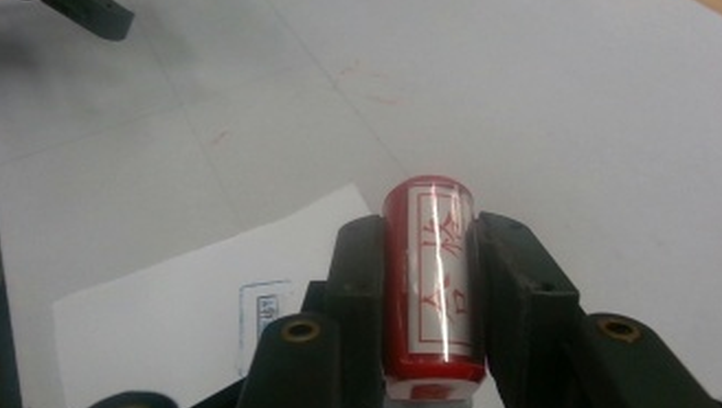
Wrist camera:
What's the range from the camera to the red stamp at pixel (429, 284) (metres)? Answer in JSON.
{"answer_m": 0.090}

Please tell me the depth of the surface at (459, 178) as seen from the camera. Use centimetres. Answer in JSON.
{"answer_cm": 26.1}

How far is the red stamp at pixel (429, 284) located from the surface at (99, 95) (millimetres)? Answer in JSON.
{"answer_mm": 294}

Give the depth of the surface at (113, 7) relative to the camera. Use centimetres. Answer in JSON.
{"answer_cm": 25.6}

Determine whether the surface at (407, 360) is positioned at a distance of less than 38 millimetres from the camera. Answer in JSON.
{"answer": false}

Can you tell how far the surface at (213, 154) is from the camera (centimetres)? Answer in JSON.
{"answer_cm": 27.7}

